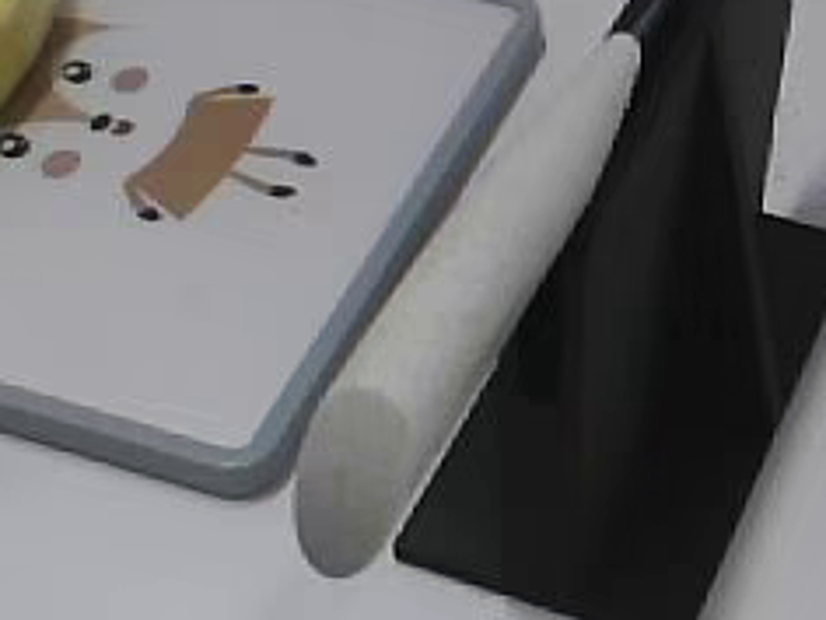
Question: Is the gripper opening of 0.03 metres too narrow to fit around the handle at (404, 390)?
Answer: No.

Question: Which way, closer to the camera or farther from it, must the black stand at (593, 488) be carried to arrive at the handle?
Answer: Closer.

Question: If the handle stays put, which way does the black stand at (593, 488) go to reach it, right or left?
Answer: Left.

